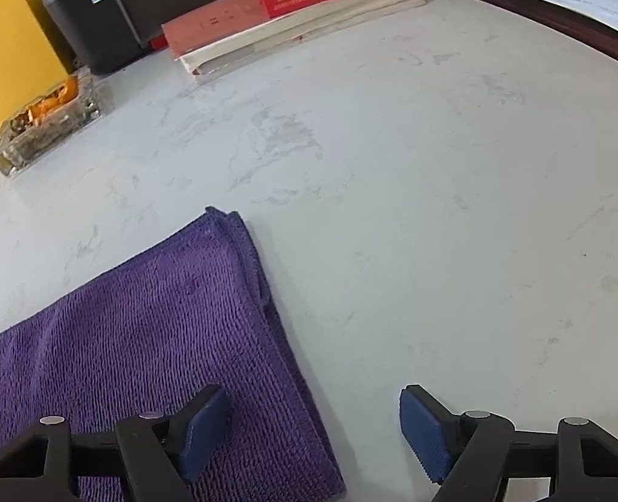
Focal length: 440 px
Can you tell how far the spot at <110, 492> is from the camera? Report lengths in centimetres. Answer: 13.7 centimetres.
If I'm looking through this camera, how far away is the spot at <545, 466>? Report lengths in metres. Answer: 0.080 metres.
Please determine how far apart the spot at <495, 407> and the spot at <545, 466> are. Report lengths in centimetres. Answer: 7.7 centimetres.
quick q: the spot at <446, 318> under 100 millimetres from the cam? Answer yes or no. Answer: No.
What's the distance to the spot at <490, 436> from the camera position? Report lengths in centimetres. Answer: 8.3 centimetres.
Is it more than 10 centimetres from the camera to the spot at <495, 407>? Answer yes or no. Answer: Yes.
